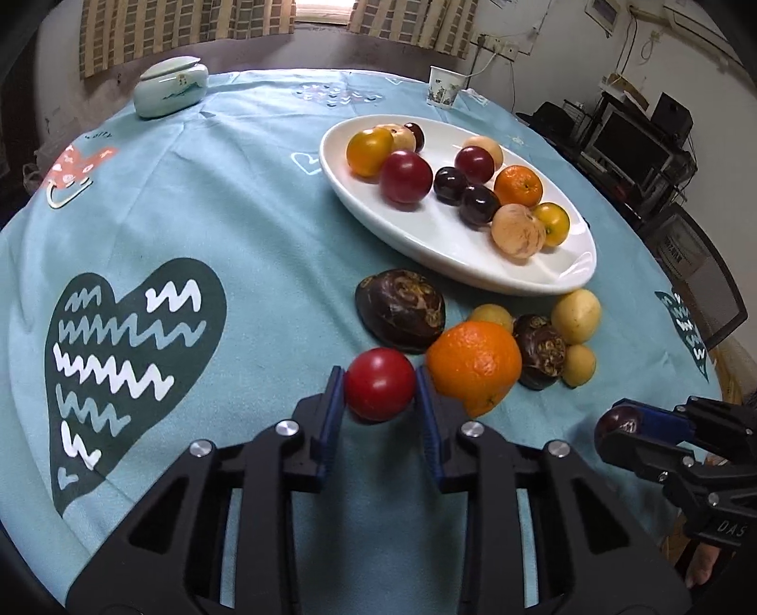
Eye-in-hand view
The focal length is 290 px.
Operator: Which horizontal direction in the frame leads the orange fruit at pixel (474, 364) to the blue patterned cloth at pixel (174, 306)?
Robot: left
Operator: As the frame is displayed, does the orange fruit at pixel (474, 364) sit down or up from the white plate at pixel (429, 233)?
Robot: down
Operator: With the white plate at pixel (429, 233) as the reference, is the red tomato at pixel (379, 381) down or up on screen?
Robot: down
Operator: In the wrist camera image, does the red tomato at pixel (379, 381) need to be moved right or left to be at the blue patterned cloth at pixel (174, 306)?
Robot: left
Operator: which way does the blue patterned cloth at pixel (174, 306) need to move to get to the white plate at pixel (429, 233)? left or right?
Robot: right
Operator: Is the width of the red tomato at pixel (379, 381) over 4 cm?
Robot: nope
